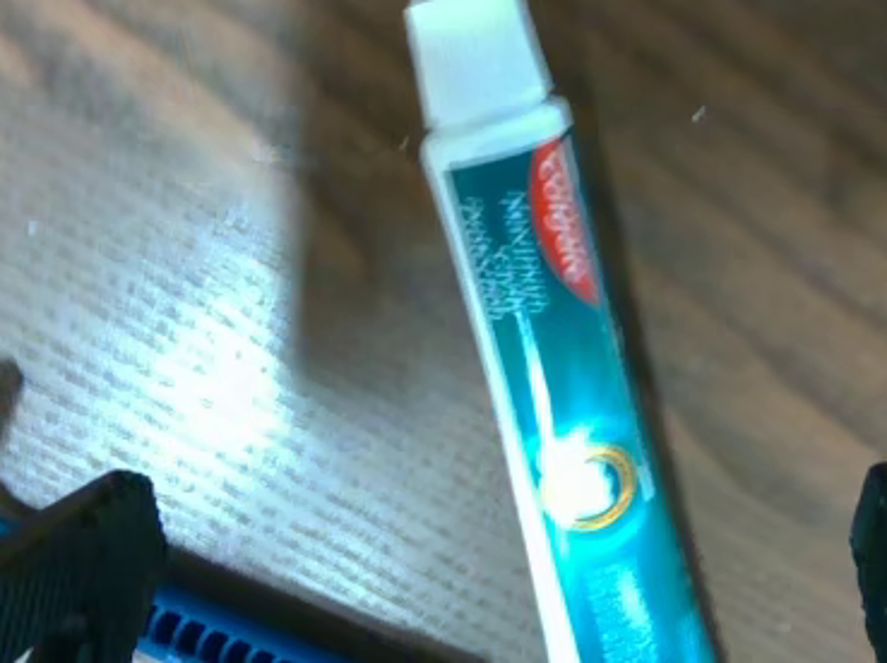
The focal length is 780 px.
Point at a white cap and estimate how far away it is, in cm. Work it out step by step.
Pixel: (479, 66)
Endpoints: (417, 66), (533, 36)
Size in the image = sqrt((533 - 417)**2 + (66 - 36)**2) = 120 px
Actual size ~ 1.7 cm
Distance from the camera = focal length * actual size / size in the image = 780 * 1.7 / 120 = 11.1 cm
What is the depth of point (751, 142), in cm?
13.1
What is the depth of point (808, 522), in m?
0.146
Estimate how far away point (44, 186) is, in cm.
12.9
